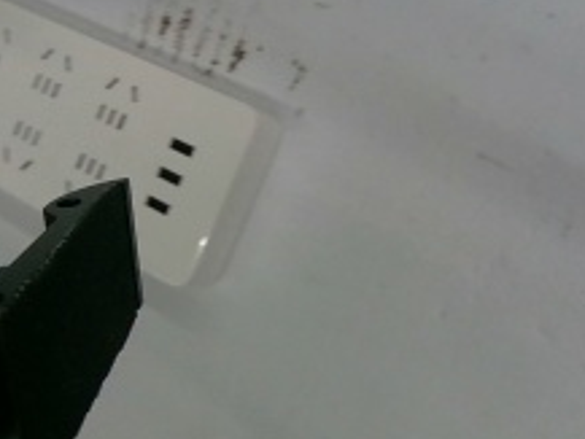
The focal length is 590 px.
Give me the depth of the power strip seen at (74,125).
28.0cm
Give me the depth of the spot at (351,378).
26.3cm
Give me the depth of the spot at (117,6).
30.7cm
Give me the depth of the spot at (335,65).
26.9cm
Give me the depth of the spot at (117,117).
27.2cm
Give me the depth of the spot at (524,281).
24.0cm
